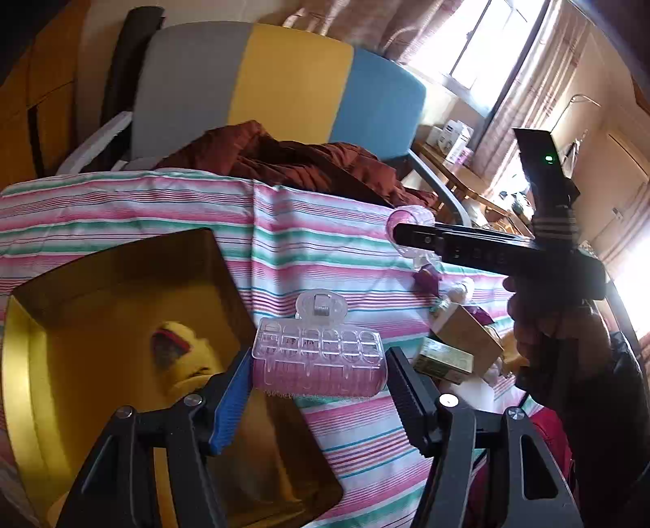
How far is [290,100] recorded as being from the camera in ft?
2.305

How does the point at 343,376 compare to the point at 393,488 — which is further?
the point at 393,488

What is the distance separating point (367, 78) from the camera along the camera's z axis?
69.3cm

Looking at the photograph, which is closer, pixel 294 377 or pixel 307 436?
pixel 294 377

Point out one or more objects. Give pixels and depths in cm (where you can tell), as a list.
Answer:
- clear plastic clip cover (319, 361)
- small green carton (442, 361): 25.4 cm
- tan carton (466, 332): 28.0 cm

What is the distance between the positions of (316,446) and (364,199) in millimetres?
510

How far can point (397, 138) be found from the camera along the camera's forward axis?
894mm

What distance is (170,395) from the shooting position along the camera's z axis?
15.4 cm

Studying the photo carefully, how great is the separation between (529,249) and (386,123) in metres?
0.976

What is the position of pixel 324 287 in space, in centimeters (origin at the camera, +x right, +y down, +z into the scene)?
(0.7, 0.4, 31.4)

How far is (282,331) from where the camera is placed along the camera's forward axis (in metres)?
0.124

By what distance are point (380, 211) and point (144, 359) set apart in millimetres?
478

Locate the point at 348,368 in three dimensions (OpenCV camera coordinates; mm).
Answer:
(14, 39, 110)

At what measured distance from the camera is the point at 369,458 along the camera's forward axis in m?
0.197

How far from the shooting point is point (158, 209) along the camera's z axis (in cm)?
30.1

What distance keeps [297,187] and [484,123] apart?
1508mm

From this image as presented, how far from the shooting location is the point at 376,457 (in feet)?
0.654

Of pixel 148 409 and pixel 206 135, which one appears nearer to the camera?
pixel 148 409
